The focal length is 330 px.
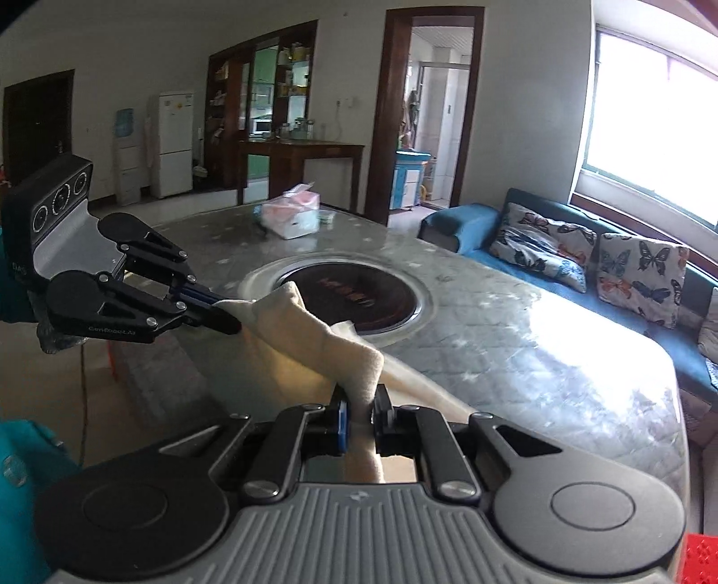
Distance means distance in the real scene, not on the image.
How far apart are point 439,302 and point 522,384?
0.213 meters

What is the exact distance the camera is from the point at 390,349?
1.388ft

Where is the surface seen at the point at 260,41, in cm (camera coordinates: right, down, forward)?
(-116.5, -314.3, 278.0)

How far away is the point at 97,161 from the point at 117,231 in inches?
181.12

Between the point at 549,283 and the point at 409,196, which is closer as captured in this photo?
the point at 549,283

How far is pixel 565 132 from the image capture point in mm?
1599

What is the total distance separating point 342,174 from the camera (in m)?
2.732

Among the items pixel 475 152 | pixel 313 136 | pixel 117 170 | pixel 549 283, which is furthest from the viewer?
pixel 117 170

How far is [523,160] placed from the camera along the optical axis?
6.099ft

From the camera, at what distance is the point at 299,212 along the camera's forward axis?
0.706 m

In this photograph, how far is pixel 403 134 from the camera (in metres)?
3.574

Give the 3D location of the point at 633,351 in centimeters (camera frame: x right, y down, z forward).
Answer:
(51.9, 7.3, 47.8)

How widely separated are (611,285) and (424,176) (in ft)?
10.295

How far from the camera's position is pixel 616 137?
181.6 centimetres

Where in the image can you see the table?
[516, 342]

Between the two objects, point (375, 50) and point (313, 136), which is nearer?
point (375, 50)

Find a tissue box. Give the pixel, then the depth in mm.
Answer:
(292, 216), 702 mm

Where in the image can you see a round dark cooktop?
(359, 297)

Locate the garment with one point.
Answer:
(310, 337)

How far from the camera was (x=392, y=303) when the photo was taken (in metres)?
0.538

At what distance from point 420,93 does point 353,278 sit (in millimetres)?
4091
